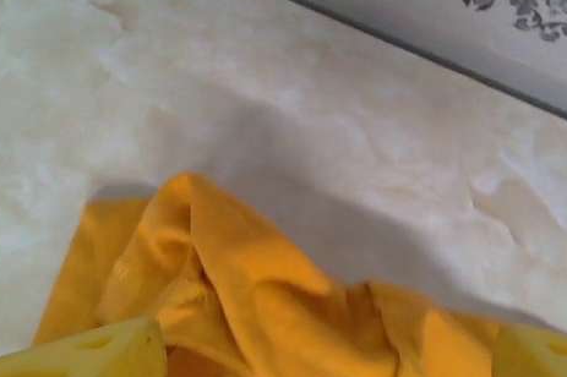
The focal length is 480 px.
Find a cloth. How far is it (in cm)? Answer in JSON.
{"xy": [300, 365], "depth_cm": 16.0}
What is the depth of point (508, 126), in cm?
24.1
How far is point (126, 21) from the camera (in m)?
0.23
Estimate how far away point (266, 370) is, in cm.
15.8
